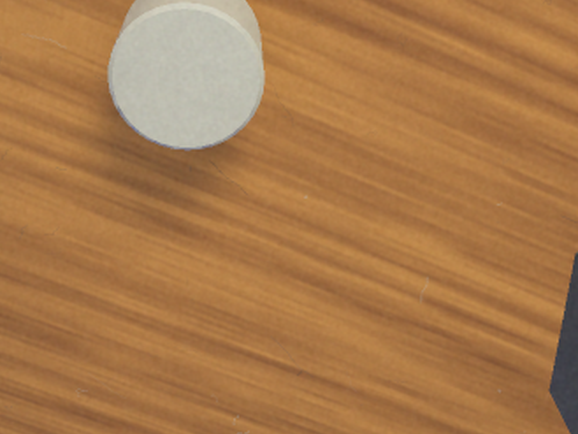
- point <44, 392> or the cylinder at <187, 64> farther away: Point <44, 392>
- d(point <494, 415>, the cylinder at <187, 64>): 17.3 centimeters
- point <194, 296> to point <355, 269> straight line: 5.2 centimeters
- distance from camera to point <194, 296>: 27.4 centimeters
